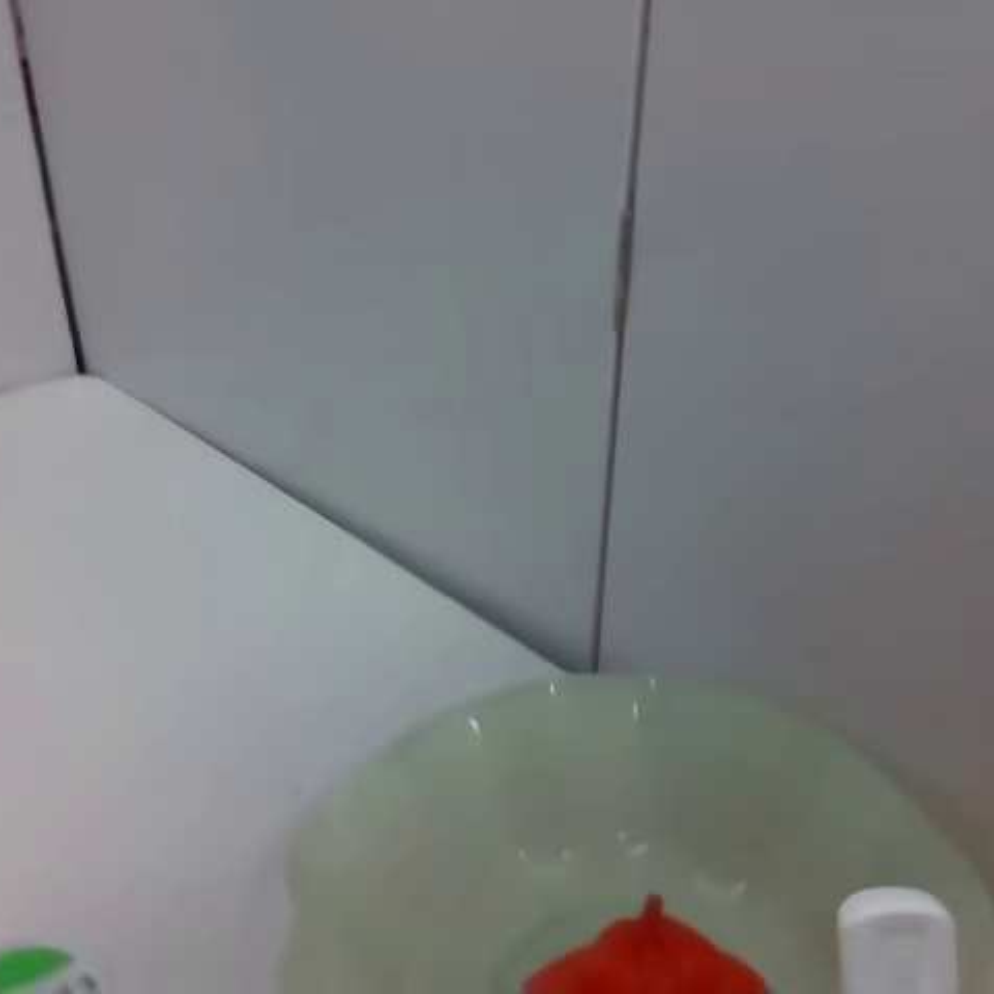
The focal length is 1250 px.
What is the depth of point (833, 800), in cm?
43.5
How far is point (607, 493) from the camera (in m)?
0.501
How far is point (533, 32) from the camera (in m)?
0.433
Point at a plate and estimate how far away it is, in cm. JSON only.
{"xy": [524, 787], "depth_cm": 45.3}
